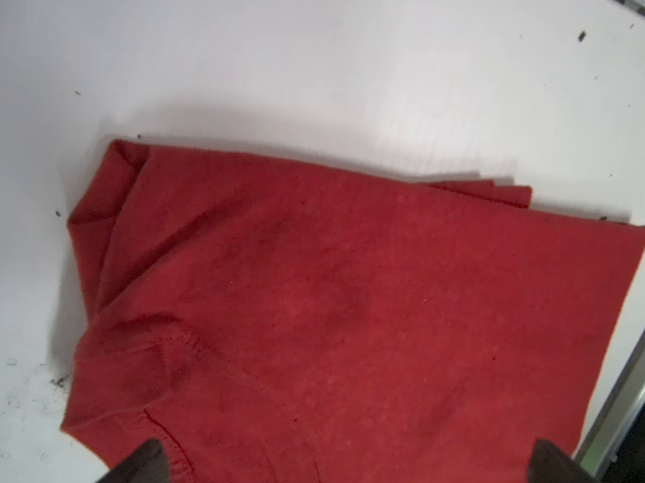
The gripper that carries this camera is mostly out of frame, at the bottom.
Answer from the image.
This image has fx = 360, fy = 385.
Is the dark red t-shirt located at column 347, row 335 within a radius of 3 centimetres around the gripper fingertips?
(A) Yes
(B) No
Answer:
B
